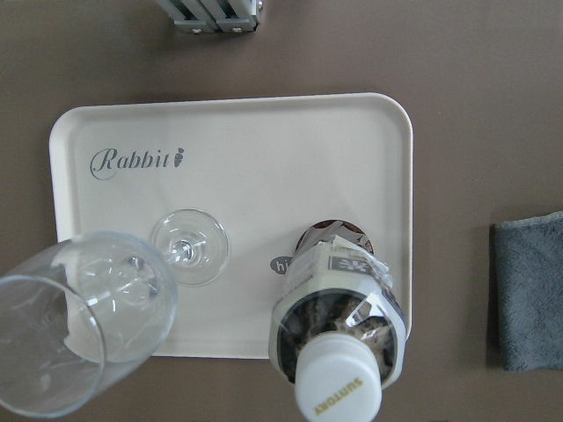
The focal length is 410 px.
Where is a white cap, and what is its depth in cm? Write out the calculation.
Pixel: (337, 373)
Opposite edges: (296, 376), (379, 376)
Size in pixels = 379 − 296 = 83 px
True size ≈ 3.1 cm
Depth = focal length × true size ÷ size in pixels = 410 × 3.1 ÷ 83 = 15.3 cm
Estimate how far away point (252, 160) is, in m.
0.349
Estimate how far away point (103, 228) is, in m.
0.371
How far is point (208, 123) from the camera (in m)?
0.349
